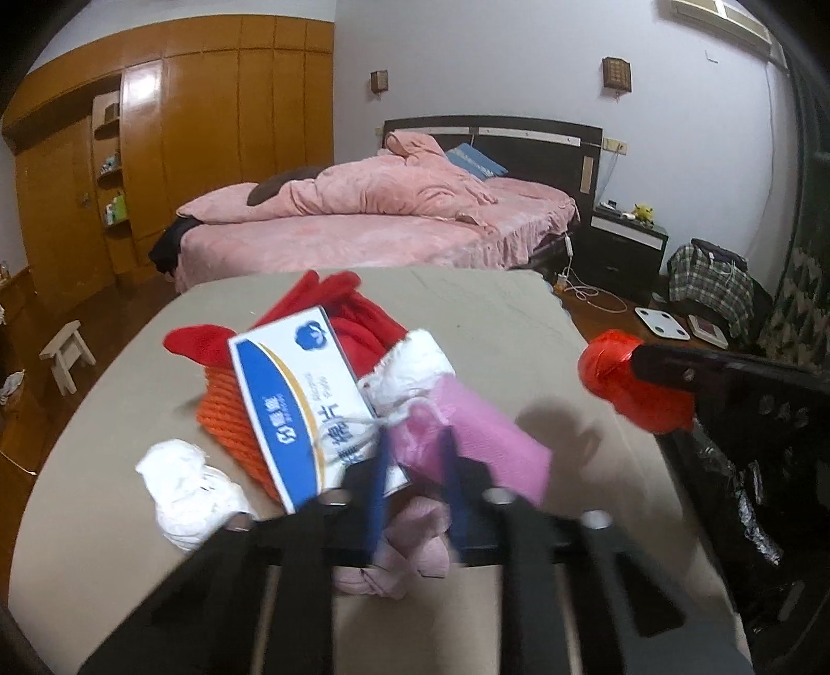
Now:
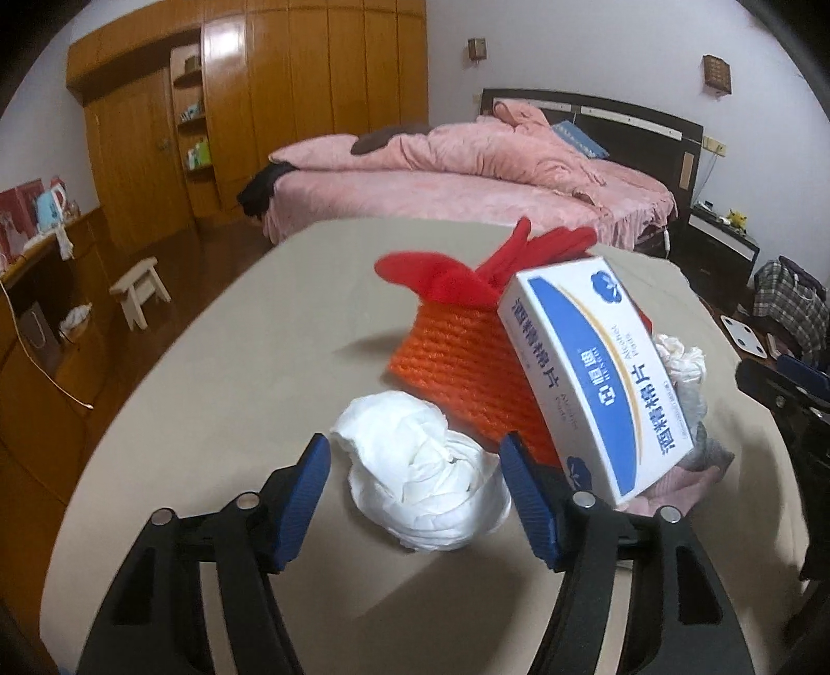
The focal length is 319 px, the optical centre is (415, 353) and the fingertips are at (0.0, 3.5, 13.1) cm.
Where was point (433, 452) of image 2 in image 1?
[192, 482]
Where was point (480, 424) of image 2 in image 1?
[242, 461]
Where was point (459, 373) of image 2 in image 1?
[233, 420]
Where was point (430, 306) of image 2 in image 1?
[209, 368]
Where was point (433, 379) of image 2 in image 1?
[219, 427]
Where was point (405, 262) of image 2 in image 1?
[178, 336]
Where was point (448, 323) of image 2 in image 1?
[221, 381]
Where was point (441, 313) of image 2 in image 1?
[215, 374]
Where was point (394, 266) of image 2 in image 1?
[175, 340]
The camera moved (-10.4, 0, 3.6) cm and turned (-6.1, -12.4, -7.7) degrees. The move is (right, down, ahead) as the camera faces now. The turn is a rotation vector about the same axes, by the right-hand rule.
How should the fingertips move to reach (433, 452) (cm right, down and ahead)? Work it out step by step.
Match in image 1: (192, 482)
Lens distortion: too large to triangulate
Estimated depth ≈ 12.3 cm
Right of the camera = (x - centre x) * depth / focal length = (433 - 415) * 12.3 / 319 = 0.7 cm
Down from the camera = (y - centre y) * depth / focal length = (452 - 353) * 12.3 / 319 = 3.8 cm
Offset = (right, down, depth) - fingertips = (0.7, 3.8, 12.3) - (0.0, 3.5, 13.1) = (0.7, 0.3, -0.8) cm
Would closing now pinch that exact spot? yes
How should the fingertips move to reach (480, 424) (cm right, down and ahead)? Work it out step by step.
Match in image 1: (242, 461)
Lens distortion: too large to triangulate
Estimated depth ≈ 15.3 cm
Right of the camera = (x - centre x) * depth / focal length = (480 - 415) * 15.3 / 319 = 3.1 cm
Down from the camera = (y - centre y) * depth / focal length = (424 - 353) * 15.3 / 319 = 3.4 cm
Offset = (right, down, depth) - fingertips = (3.1, 3.4, 15.3) - (0.0, 3.5, 13.1) = (3.1, -0.1, 2.2) cm
Would closing now pinch that exact spot? no
